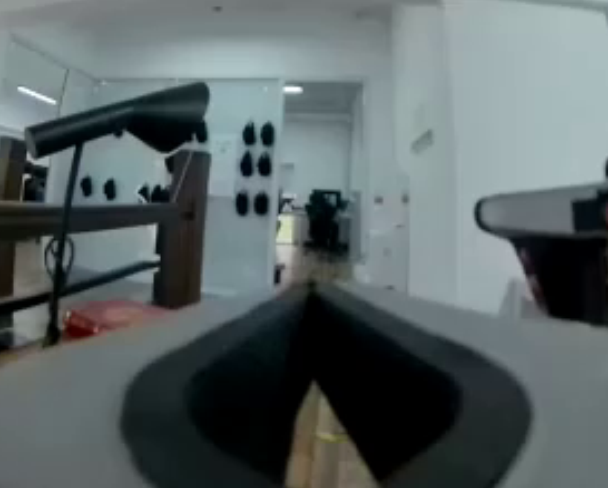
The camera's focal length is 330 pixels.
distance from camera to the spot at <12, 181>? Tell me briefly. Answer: The distance from the camera to the spot at <12, 181> is 1.874 m.
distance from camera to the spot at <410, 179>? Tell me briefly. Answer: The distance from the camera to the spot at <410, 179> is 2.609 m.
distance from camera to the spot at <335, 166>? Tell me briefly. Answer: The distance from the camera to the spot at <335, 166> is 4.602 m.
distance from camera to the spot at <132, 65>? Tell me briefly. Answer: The distance from the camera to the spot at <132, 65> is 3.424 m.
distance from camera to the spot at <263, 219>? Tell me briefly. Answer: The distance from the camera to the spot at <263, 219> is 3.916 m.
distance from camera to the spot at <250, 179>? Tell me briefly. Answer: The distance from the camera to the spot at <250, 179> is 3.823 m.
